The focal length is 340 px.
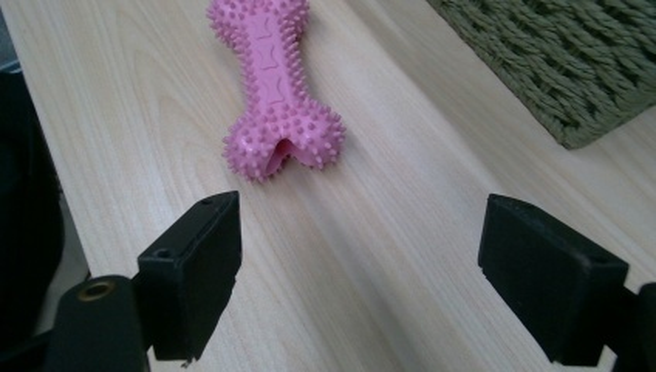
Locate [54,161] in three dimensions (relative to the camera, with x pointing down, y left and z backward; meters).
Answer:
(-0.013, 0.153, -0.187)

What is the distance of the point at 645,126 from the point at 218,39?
0.245m

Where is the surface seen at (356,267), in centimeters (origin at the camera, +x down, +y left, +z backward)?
(3.8, -1.4, -15.8)

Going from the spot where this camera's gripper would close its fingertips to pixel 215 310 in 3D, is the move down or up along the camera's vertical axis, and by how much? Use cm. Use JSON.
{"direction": "down", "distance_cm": 2.2}

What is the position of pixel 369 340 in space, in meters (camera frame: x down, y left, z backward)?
(0.068, -0.018, -0.147)

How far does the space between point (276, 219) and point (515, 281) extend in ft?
0.369

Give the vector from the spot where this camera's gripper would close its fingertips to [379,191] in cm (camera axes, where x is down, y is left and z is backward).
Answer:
(-0.4, -1.8, -5.8)

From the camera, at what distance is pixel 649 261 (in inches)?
5.96

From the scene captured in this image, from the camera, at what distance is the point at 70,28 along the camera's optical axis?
22.2cm

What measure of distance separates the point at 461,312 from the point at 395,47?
0.491ft

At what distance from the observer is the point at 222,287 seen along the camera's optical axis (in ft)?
0.267

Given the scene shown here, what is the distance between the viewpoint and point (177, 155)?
0.184m

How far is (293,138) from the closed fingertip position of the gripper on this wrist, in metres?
0.055

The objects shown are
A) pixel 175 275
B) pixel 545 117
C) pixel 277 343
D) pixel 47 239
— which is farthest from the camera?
pixel 47 239

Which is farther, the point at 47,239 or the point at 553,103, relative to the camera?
the point at 47,239

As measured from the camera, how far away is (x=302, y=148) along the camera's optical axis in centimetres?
15.2

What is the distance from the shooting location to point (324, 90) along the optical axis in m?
0.193

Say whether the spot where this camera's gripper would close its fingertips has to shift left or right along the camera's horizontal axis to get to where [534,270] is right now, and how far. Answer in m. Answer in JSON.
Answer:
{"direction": "right", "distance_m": 0.038}

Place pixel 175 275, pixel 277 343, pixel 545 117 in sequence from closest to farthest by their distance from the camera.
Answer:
pixel 175 275
pixel 277 343
pixel 545 117

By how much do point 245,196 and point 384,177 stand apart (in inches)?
2.84

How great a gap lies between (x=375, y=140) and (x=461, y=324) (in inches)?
3.84

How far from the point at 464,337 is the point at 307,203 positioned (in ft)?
0.306

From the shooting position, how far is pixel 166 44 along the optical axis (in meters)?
0.212

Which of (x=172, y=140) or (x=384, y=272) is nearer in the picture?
(x=384, y=272)

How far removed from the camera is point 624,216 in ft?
0.522

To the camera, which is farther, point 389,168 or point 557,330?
point 389,168

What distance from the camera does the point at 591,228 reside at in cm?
15.8
